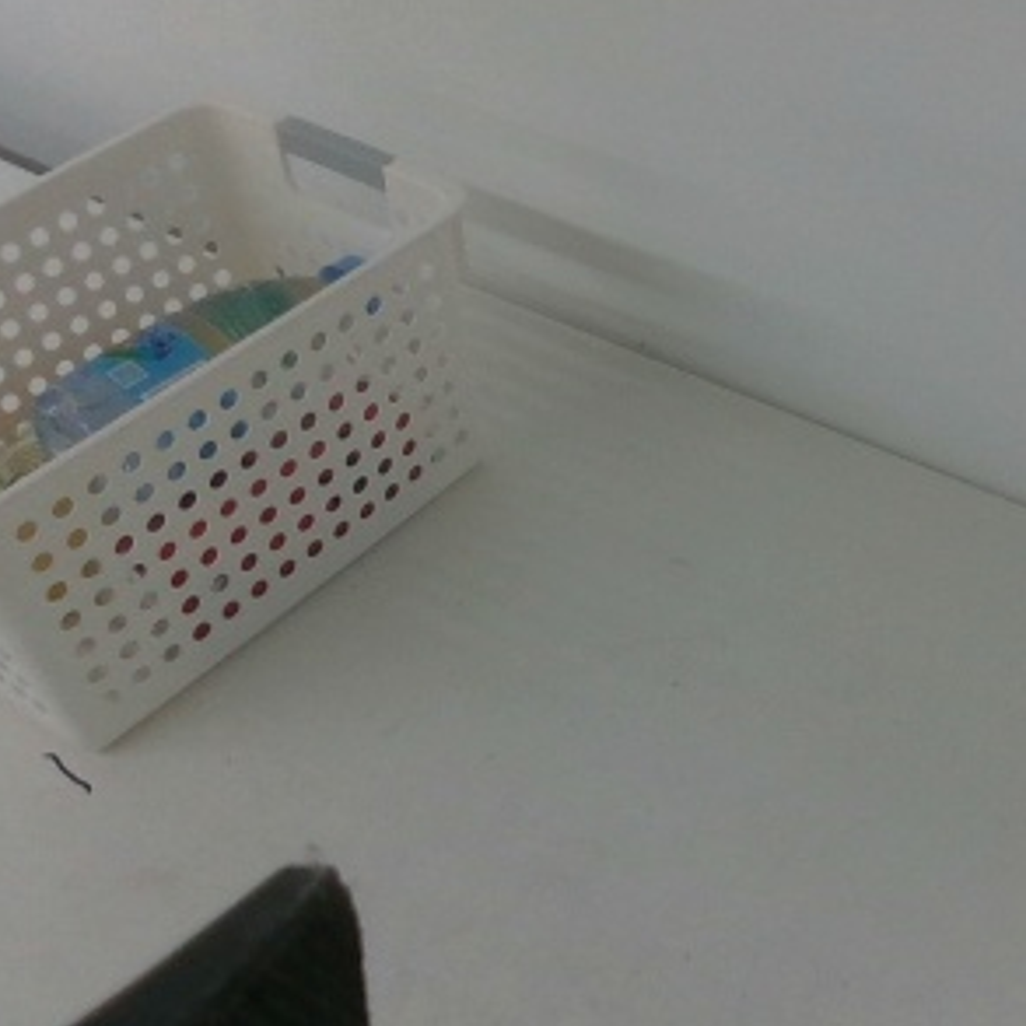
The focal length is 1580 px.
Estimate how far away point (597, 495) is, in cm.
75.6
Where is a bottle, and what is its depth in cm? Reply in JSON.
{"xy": [148, 355], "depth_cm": 65.8}
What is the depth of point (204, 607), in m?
0.66
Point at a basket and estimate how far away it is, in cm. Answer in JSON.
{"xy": [89, 586], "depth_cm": 59.5}
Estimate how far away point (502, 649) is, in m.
0.69
